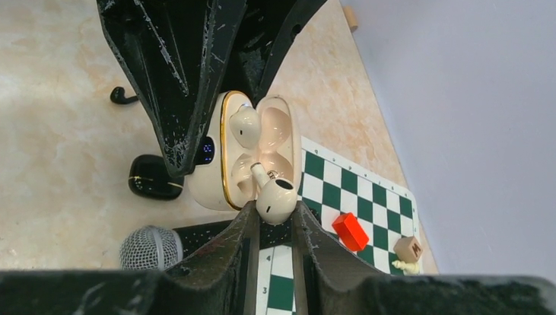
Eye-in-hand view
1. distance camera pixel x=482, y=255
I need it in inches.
around 22.1 inches
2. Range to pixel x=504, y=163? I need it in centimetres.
around 52.7 centimetres
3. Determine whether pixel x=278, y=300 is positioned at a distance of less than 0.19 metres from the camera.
no
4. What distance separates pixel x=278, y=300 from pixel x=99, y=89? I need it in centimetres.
around 30.5 centimetres
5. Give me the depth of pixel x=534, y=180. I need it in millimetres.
around 499 millimetres
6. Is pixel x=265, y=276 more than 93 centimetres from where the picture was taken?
no
